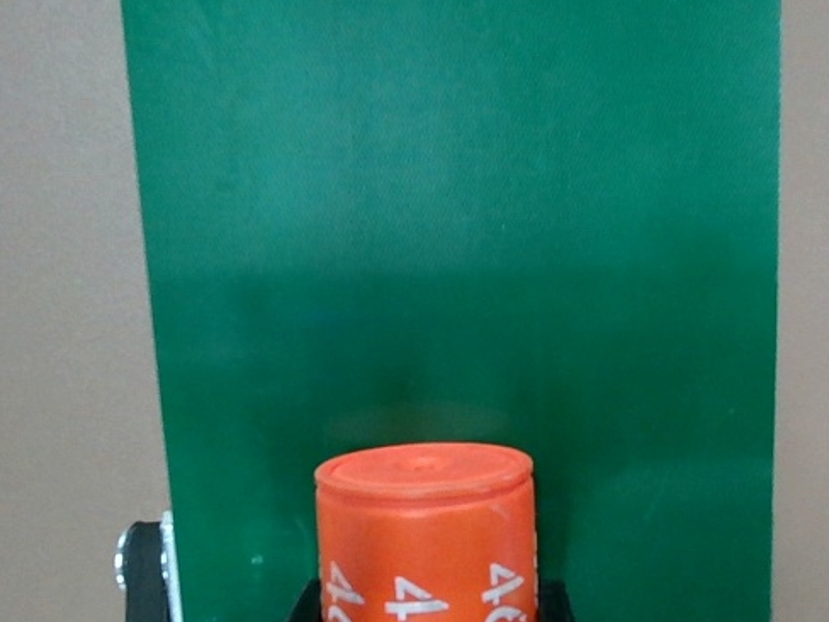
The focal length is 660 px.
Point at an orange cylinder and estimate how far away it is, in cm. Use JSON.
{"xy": [425, 524], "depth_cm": 12.1}
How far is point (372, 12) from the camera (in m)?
0.144
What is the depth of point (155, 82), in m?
0.142
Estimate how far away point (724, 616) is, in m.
0.167
